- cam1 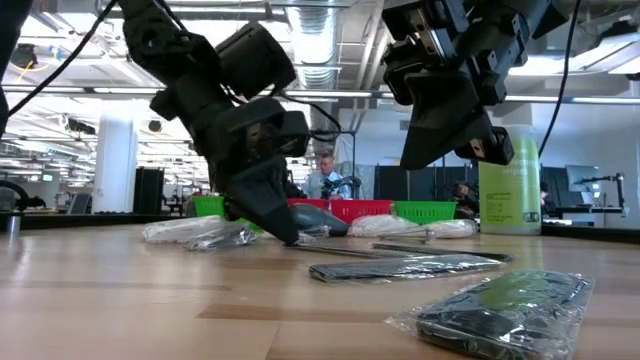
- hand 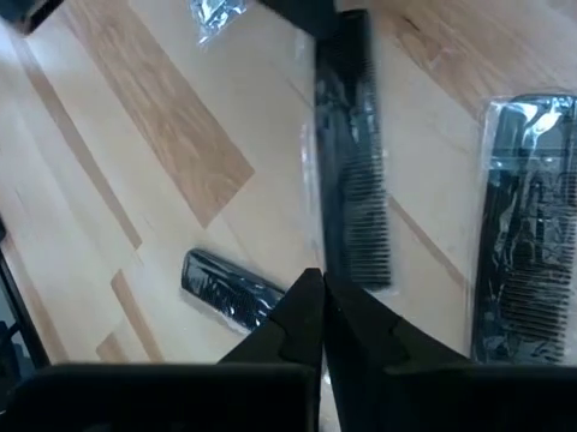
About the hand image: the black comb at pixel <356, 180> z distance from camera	17.5 cm
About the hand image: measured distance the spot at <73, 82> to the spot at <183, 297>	17.8 cm
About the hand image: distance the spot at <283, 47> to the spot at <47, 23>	21.5 cm
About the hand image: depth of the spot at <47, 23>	29.2 cm
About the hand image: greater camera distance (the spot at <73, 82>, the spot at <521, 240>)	the spot at <73, 82>
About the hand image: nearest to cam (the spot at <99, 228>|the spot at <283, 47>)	the spot at <283, 47>
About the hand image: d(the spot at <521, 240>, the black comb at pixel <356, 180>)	6.9 cm
